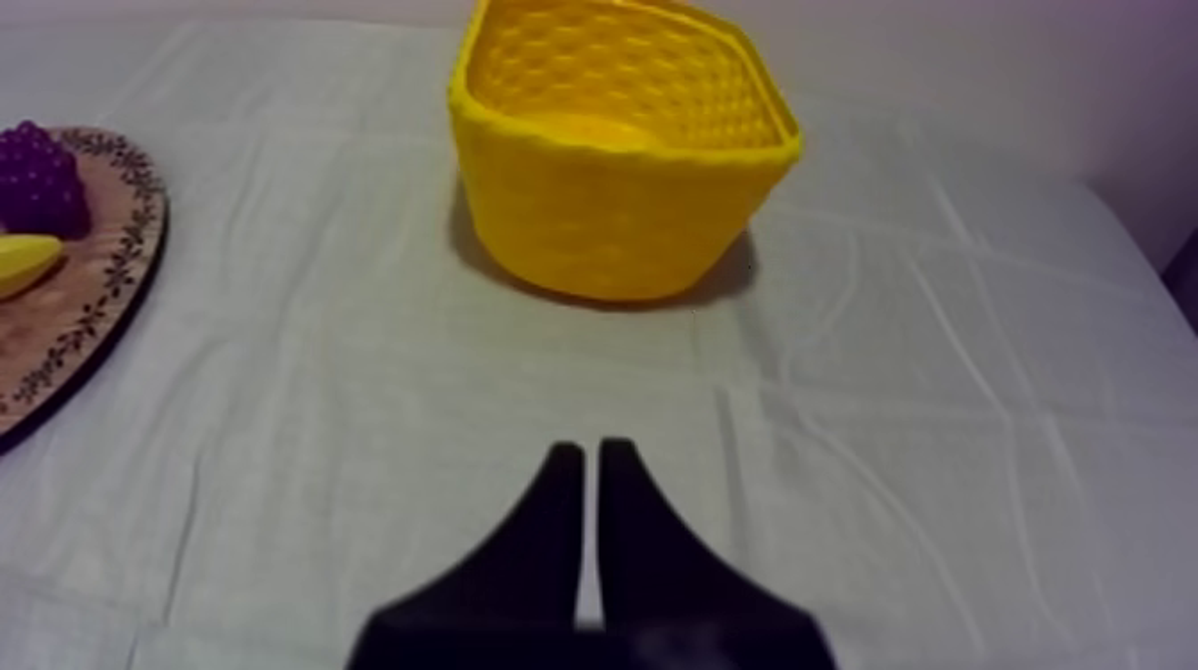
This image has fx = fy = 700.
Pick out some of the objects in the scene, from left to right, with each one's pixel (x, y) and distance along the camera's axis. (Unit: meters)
brown patterned plate: [56, 334], 0.273 m
yellow plastic basket: [608, 148], 0.286 m

